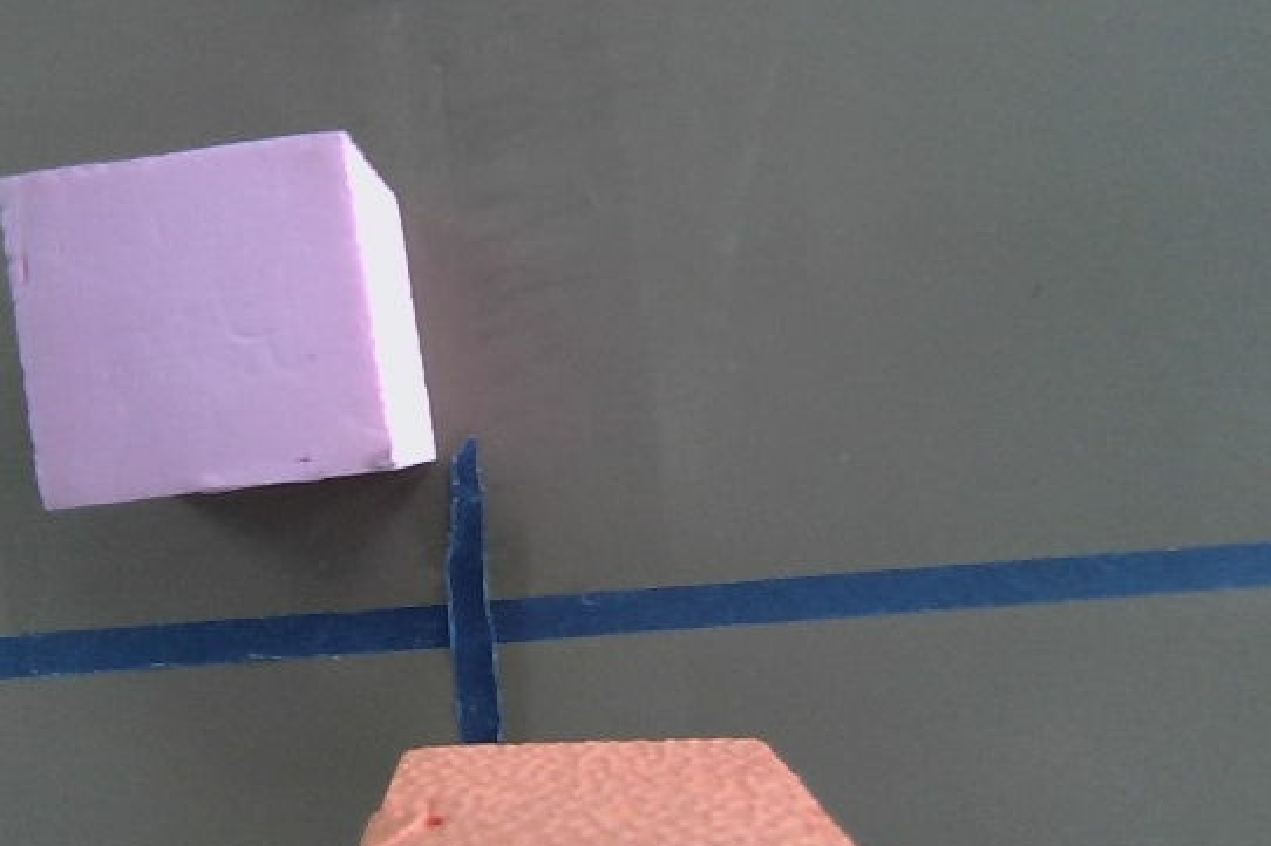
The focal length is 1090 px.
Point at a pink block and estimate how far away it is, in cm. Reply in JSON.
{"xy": [214, 317], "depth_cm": 18.8}
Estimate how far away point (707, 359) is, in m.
0.24
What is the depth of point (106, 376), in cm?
18.8
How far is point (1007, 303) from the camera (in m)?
0.24
